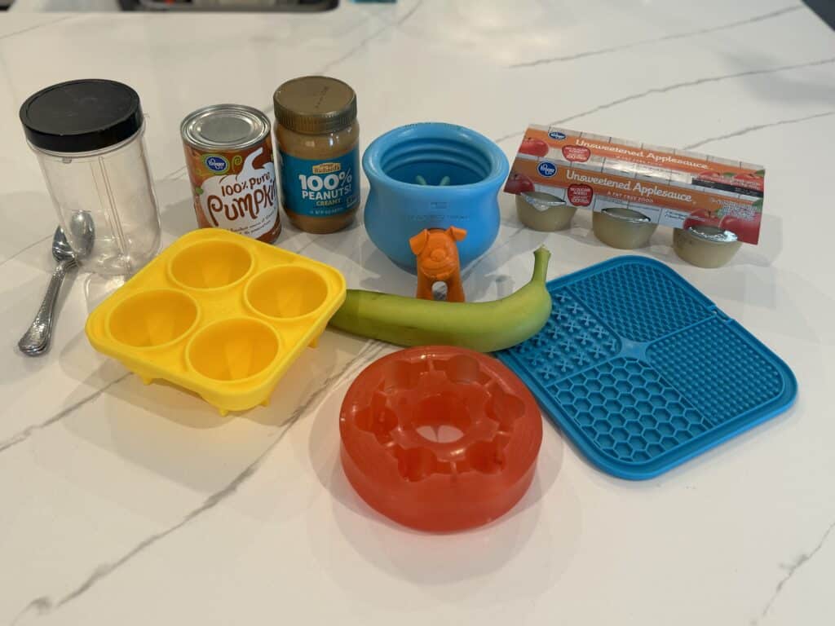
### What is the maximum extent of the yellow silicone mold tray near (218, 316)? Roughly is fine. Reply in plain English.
I'd put the yellow silicone mold tray near (218, 316) at 19 cm.

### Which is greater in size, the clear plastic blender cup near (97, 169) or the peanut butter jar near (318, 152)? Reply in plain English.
That's the clear plastic blender cup.

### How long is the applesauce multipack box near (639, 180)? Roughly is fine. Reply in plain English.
Approximately 20 cm.

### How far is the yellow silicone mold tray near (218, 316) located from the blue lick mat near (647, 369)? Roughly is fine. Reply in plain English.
About 32 cm.

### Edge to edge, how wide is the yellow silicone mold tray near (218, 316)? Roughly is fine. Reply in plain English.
The yellow silicone mold tray near (218, 316): about 13 cm.

